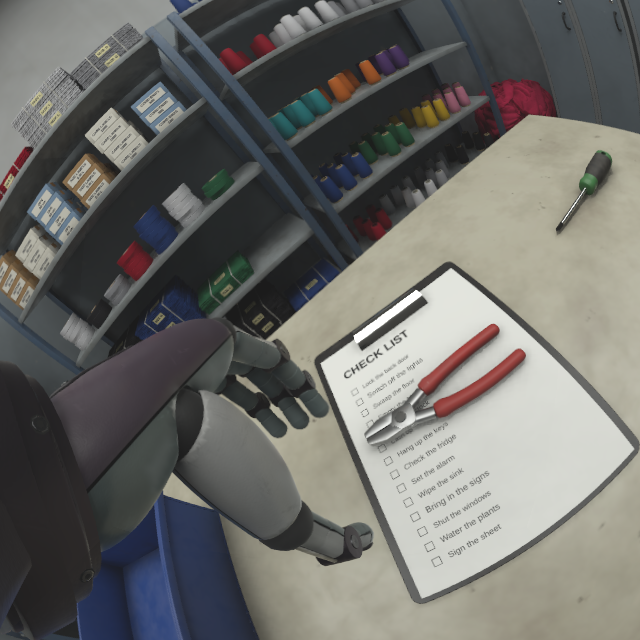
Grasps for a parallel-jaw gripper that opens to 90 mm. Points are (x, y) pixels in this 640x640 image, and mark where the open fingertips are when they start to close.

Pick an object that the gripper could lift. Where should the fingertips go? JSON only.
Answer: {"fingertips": [[578, 178], [607, 189]]}

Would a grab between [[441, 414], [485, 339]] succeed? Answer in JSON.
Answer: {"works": false, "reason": "too_narrow"}

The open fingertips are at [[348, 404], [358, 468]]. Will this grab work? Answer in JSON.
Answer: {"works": false, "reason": "misses"}

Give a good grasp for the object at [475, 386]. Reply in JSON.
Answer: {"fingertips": [[426, 369], [462, 421]]}

